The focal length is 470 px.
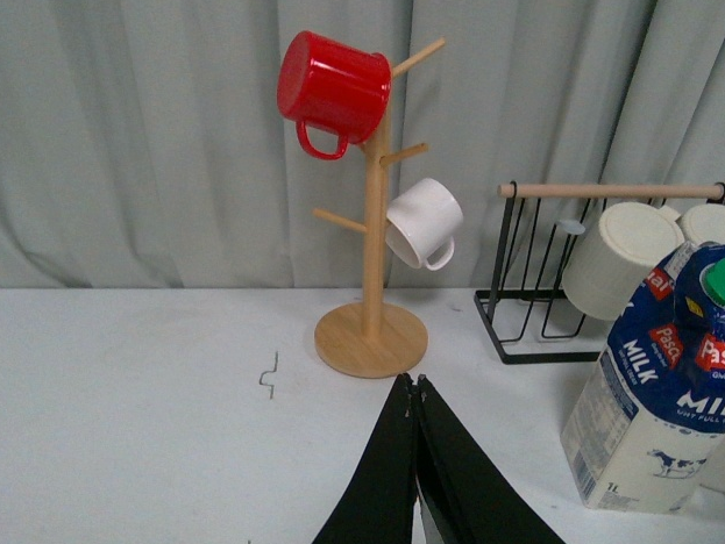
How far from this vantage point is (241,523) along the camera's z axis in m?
0.338

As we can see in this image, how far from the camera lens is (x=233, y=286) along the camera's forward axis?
614mm

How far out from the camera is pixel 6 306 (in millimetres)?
580

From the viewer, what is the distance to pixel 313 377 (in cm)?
47.7

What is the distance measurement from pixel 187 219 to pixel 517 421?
41.3 centimetres

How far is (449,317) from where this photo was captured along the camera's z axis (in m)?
0.571

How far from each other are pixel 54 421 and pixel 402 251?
0.367 meters

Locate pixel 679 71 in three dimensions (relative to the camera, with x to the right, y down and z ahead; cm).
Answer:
(31.5, -20.0, 46.3)

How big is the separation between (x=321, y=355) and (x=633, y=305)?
0.292 metres

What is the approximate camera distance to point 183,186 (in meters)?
0.506

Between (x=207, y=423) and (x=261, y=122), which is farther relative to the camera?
(x=261, y=122)

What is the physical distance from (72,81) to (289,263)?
0.954 ft

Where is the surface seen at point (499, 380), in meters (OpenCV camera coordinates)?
(0.141, 0.112, 0.476)

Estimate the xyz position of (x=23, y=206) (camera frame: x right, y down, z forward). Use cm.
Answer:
(-38.8, -7.5, 52.7)

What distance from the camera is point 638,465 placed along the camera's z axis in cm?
30.9

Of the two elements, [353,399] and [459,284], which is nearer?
[353,399]

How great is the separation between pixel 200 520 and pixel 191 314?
0.281 metres

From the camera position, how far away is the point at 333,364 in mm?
478

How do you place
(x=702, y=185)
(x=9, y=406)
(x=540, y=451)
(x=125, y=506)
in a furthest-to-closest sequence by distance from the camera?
(x=702, y=185), (x=9, y=406), (x=540, y=451), (x=125, y=506)

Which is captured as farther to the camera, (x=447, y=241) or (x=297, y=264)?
(x=297, y=264)

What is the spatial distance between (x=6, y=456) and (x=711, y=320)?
52.9 cm

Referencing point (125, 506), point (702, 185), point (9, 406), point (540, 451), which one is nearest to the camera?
point (125, 506)

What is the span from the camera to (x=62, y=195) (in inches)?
20.09
